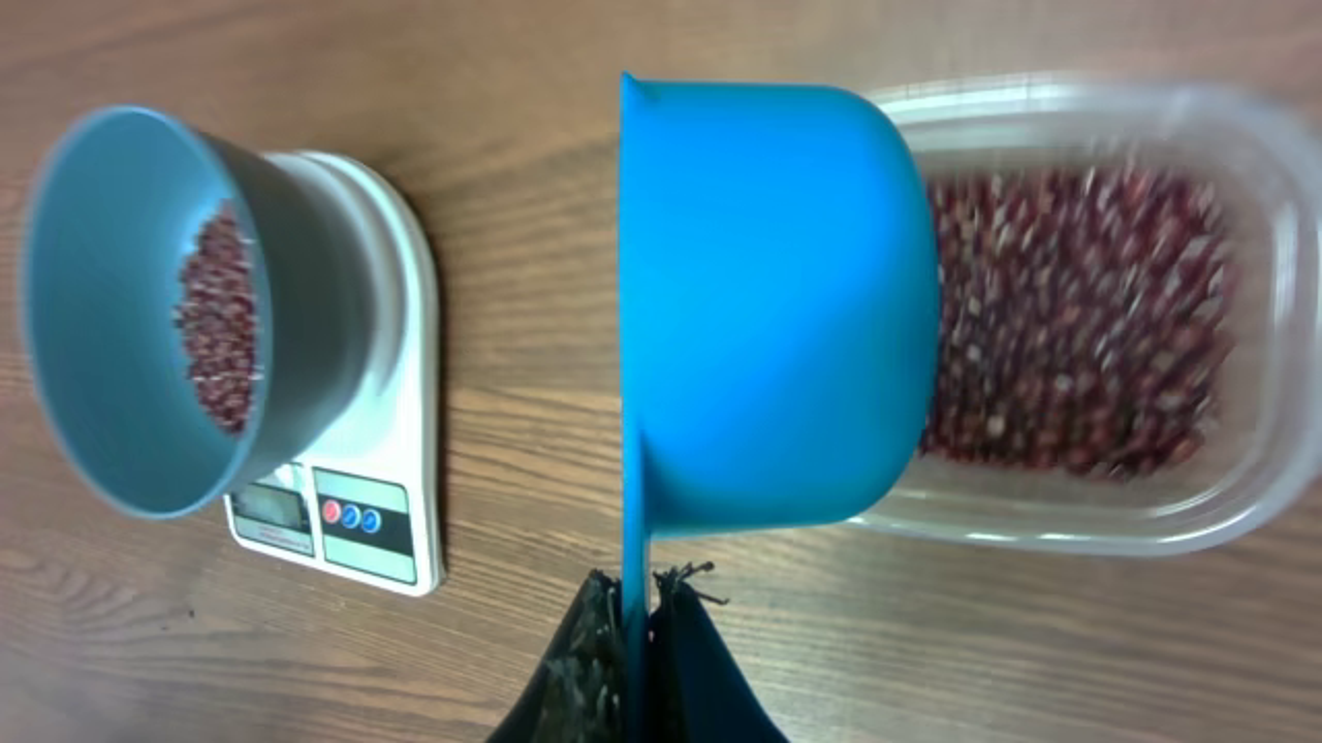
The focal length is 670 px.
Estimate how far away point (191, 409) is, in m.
0.33
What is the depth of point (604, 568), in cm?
30.5
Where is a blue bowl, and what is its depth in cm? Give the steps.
Location: (139, 178)
Edge pixels: (91, 117), (268, 471)
Apparent size = sqrt((268 - 91)^2 + (471 - 117)^2) = 396 px
Physical size: about 16.4 cm
Distance = focal length * physical size / apparent size = 670 * 16.4 / 396 = 27.7 cm
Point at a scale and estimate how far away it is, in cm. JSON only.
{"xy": [337, 514], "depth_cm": 34.9}
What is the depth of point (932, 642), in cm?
24.9
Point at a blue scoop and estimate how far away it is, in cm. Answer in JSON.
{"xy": [781, 302], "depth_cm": 8.6}
